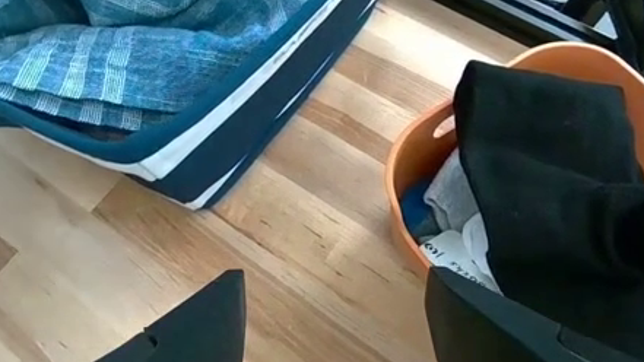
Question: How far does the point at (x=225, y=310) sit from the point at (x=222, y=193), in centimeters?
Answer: 21.6 centimeters.

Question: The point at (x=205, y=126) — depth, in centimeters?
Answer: 19.4 centimeters.

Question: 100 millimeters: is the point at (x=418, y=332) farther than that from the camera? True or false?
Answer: True.

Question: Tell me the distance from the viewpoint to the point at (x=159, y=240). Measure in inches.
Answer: 11.4 inches.

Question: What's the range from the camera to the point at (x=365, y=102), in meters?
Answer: 0.336 meters.

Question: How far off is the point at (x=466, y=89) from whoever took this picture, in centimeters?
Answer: 22.7 centimeters.

